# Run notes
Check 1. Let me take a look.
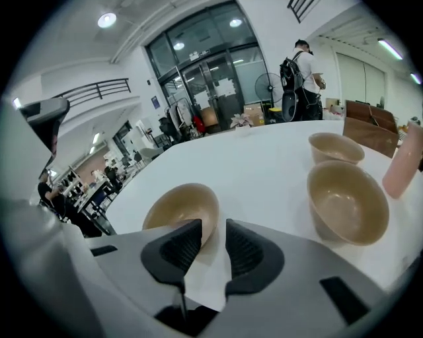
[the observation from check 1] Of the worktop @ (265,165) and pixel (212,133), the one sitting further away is pixel (212,133).
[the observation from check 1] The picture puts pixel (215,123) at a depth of 11.7 ft.
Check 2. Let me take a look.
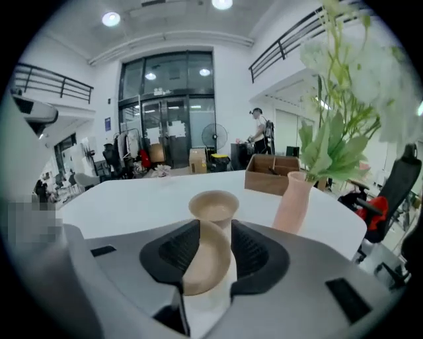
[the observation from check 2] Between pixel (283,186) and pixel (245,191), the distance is 0.5 ft.
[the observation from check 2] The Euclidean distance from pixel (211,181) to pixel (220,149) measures 10.4 ft.
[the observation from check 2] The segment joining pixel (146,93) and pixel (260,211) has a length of 15.2 ft.
